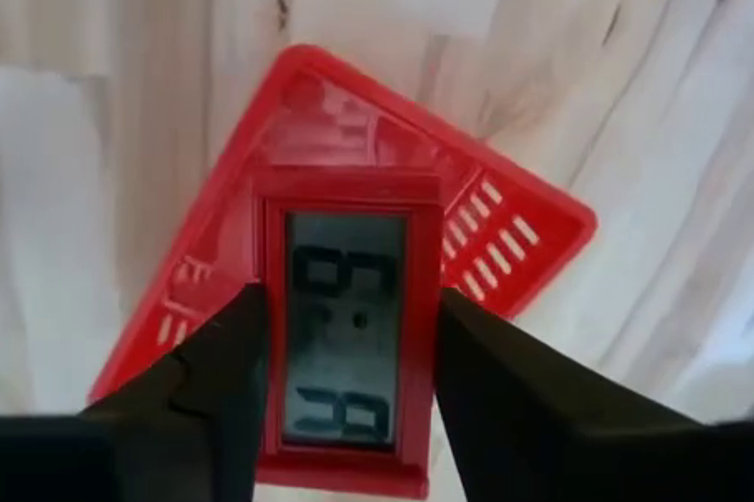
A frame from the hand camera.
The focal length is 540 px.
- Move the red basket located at (523,240), not the camera: which way, horizontally, gets it centred in the image?
- left
- To bring the red basket located at (523,240) over to the red clock located at (345,351), does the robot need to move it down or up in the image?
- down
- Judging by depth from the camera, is the red clock located at (345,351) closer or farther than the red basket located at (523,240)?
- closer
- Seen from the wrist camera, is moving the red basket located at (523,240) toward the red clock located at (345,351) a move to the right or to the left?
- left
